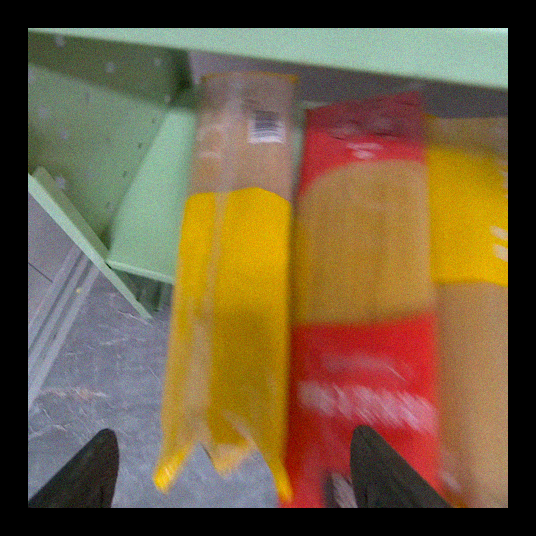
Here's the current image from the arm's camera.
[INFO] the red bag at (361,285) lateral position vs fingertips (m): 0.07 right
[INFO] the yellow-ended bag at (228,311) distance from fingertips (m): 0.07
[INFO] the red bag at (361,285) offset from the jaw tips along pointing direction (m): 0.08
